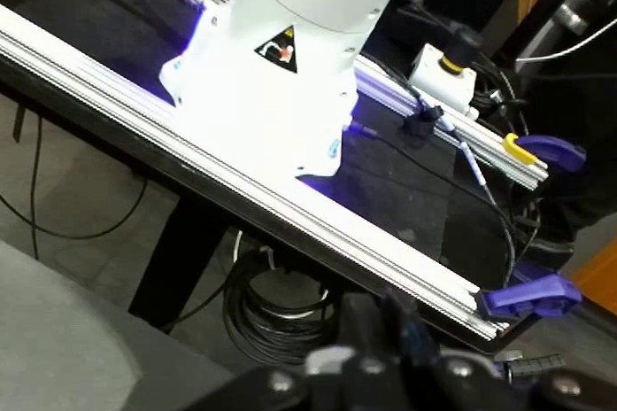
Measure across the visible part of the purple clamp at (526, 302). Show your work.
Actual size ≈ 8.0 cm
Edges: (481, 314), (577, 289)
Size in the image = √((577 − 481)² + (314 − 289)²) = 99 px
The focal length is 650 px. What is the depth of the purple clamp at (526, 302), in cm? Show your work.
Depth = focal length × actual size / size in the image = 650 × 8.0 / 99 = 52.5 cm
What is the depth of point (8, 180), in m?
1.480
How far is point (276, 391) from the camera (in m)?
0.116
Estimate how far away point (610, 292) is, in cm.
205.9
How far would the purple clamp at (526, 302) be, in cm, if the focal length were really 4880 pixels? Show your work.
Depth = focal length × actual size / size in the image = 4880 × 8.0 / 99 = 394.3 cm
